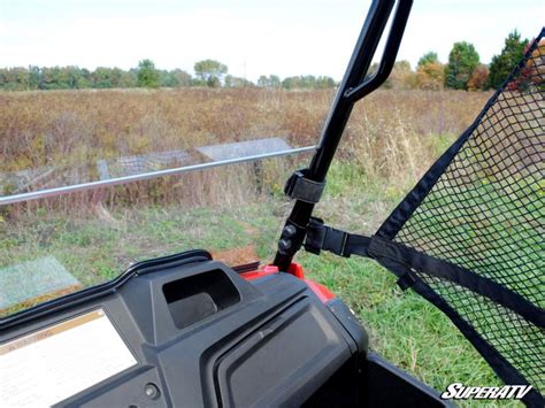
What's the z-distance of the spot at <35, 251> from the camera?
[A] 1.07 m
[B] 1.63 m
[C] 2.48 m
B
What depth would a depth sensor at the camera report for the black nylon strap at pixel <334, 240>?
[A] 1.70 m
[B] 3.21 m
[C] 0.90 m
A
closest to cam between the spot at <507, 220> and the spot at <212, 200>?
[A] the spot at <212, 200>
[B] the spot at <507, 220>
B
Say how far the black nylon strap at pixel <334, 240> is from the strap buckle at pixel <304, 187>.
[A] 0.13 m
[B] 0.20 m
[C] 0.31 m
A
Please report the distance between the lens and the strap buckle at pixel <304, 187>.
[A] 4.08 m
[B] 2.62 m
[C] 1.69 m
C
Work out how far the spot at <145, 120> is from the camera's viewpoint.
[A] 1.84 m
[B] 0.38 m
[C] 0.84 m
A
